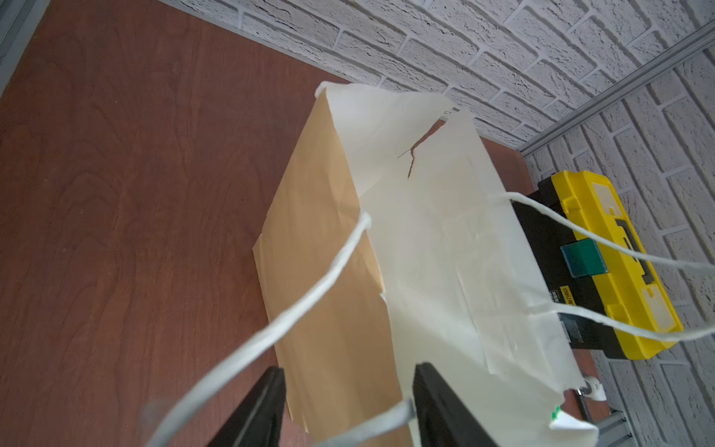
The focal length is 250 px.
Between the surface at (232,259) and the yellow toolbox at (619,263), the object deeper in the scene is the yellow toolbox at (619,263).
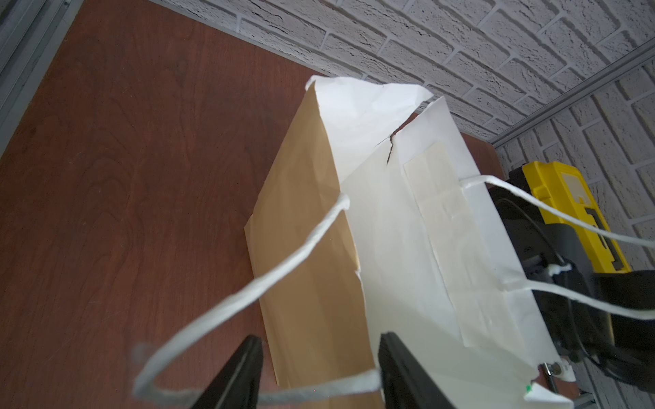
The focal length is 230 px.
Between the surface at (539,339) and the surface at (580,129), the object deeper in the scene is the surface at (580,129).
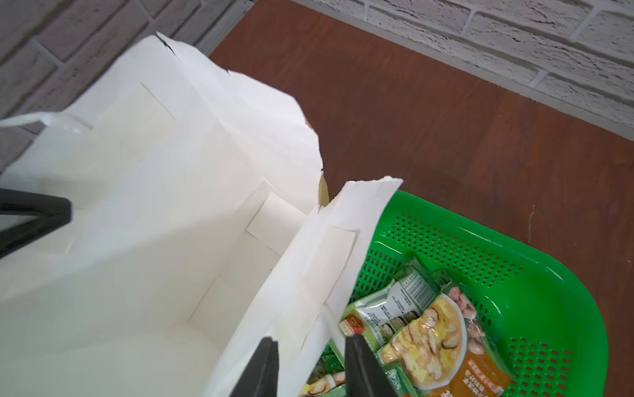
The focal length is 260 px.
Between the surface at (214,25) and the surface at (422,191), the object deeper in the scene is the surface at (214,25).
